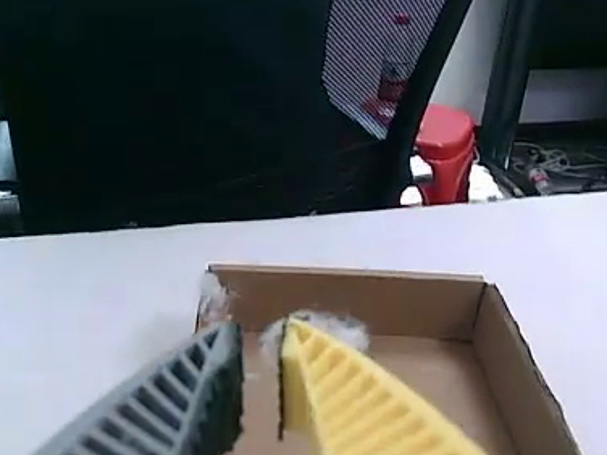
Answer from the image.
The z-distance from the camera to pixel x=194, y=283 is 16.6 inches.
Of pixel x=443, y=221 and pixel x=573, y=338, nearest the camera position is pixel x=573, y=338.
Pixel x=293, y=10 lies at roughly 22.6 inches from the camera.
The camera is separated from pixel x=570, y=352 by 15.8 inches.
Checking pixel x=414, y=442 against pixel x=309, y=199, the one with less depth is pixel x=414, y=442.
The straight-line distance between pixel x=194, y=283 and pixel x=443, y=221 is 7.4 inches.
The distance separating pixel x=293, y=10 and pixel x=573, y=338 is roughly 12.8 inches.
